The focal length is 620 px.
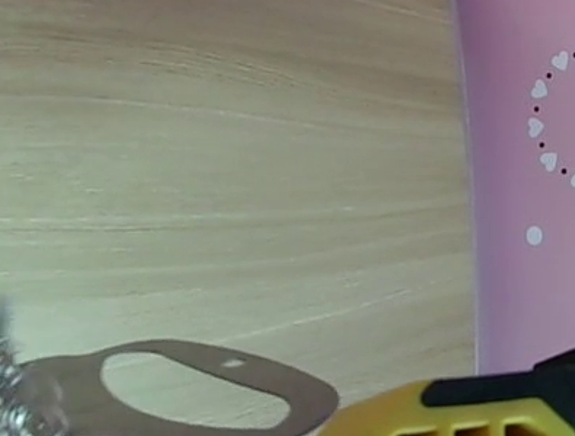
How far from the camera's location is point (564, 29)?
663mm

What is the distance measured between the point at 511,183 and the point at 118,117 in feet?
1.64

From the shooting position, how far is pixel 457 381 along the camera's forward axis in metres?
0.12

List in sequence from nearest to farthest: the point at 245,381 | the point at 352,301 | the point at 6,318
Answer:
the point at 6,318, the point at 245,381, the point at 352,301

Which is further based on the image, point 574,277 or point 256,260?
point 574,277

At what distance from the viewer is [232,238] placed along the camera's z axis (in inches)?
19.20

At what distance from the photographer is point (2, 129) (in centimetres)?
37.8

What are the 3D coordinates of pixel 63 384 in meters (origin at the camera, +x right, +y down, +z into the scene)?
(-0.156, 0.116, 0.395)

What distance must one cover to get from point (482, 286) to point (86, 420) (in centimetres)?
53.6

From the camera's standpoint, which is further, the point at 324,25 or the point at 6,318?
the point at 324,25

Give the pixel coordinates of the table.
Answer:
(73,96)

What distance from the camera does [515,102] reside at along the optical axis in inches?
28.36

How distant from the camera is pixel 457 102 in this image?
68.4cm

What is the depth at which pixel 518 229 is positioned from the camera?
72.2 centimetres

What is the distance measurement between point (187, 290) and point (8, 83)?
7.97 inches

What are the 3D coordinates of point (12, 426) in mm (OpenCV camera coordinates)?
(-187, 143, 367)

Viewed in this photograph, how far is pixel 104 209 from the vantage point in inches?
16.64

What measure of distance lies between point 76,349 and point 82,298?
3.6 cm
